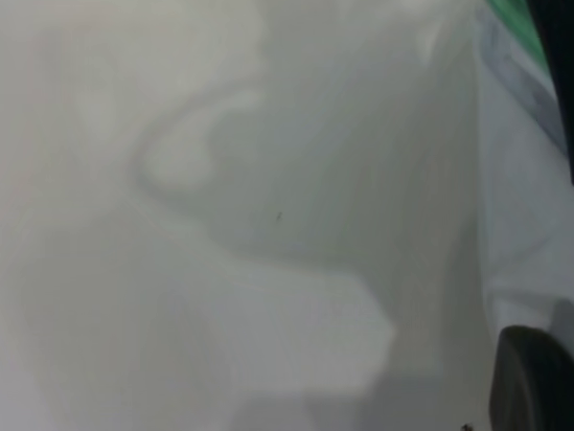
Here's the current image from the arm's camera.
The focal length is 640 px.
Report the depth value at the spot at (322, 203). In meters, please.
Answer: approximately 0.285 metres
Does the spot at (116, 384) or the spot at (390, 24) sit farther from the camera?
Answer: the spot at (390, 24)
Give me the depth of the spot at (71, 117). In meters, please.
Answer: approximately 0.307 metres
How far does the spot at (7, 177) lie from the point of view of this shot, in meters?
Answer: approximately 0.298 metres
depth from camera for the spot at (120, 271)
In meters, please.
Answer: approximately 0.281 metres
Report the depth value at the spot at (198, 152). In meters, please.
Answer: approximately 0.297 metres
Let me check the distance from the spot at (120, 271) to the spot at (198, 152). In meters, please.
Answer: approximately 0.064 metres
